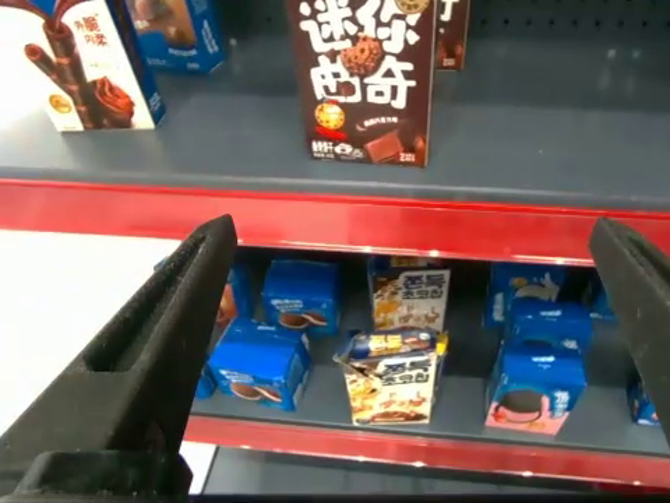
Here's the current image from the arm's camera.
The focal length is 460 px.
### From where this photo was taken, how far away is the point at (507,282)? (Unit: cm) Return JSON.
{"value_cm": 64.4}

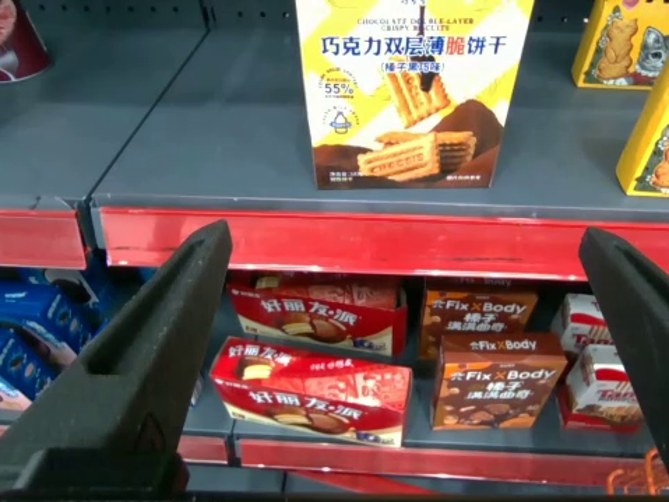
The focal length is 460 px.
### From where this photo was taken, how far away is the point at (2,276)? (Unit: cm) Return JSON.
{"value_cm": 69.8}

